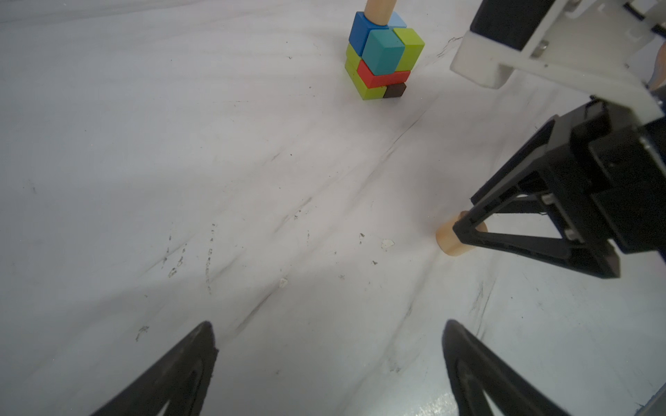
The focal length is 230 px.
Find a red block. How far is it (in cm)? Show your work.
Position in the image: (373, 81)
Edges: (357, 72), (403, 82)
Span in the image = √((403 - 357)² + (82 - 72)²) = 47 px
Real span ≈ 6.0 cm
Depth = focal length × real span / span in the image = 230 × 6.0 / 47 = 29.4 cm
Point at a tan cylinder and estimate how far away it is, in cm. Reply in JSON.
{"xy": [449, 243], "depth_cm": 21.0}
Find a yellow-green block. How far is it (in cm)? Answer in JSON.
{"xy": [412, 41], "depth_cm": 26.2}
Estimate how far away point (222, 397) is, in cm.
13.8
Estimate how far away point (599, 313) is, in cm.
22.7
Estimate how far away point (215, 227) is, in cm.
18.1
